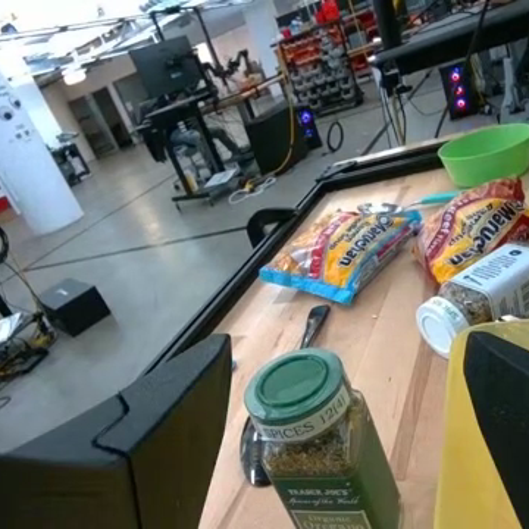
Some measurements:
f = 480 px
Q: If the camera faces along -z, as in OpenGL, which would have the larger z coordinate, the packet at <335, 256> or the green-lidded jar at <325, 463>?
A: The green-lidded jar
Q: If this photo were mirrored horizontally, would the green-lidded jar at <325, 463> appear to the left or right of the spice jar at <509, 285>?
A: Right
Q: Within the frame, could more equal-width items be lined up side by side to the left of the spice jar at <509, 285> than to its right?
A: Yes
Q: Suppose a depth sensor's output is colored so far things are bright and near things are dark. Which of the green-lidded jar at <325, 463> or the packet at <335, 256> shows up brighter?
A: The packet
